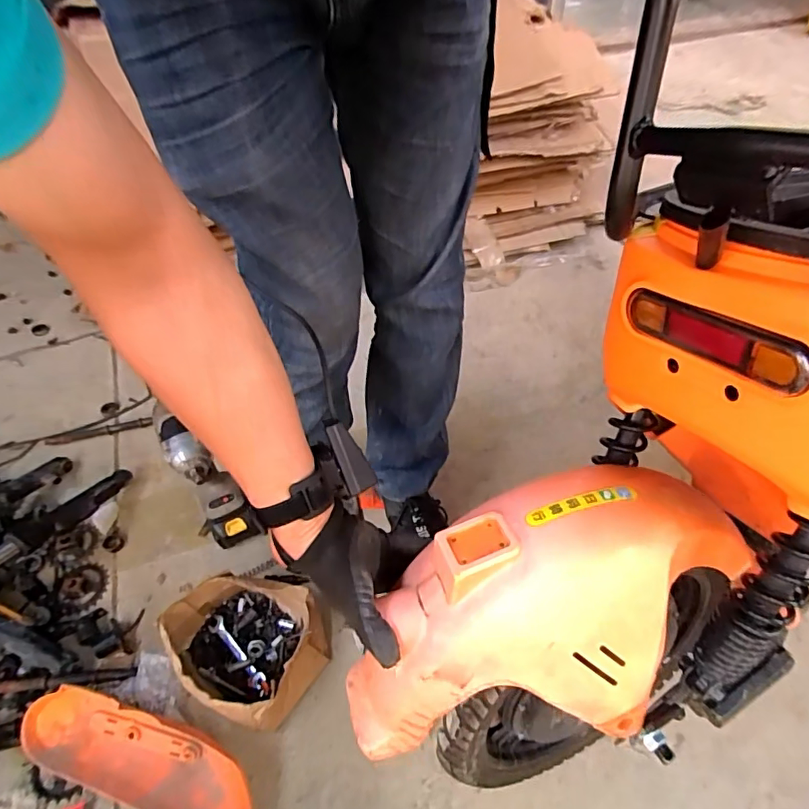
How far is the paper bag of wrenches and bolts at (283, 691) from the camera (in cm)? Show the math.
Edge pixels: (160, 640), (330, 640)
Physical size ≈ 24.5 cm
Size in pixels = 330 - 160 = 170 px
Focal length ≈ 490 px
Depth = focal length * physical size / size in pixels = 490 * 24.5 / 170 = 70.6 cm
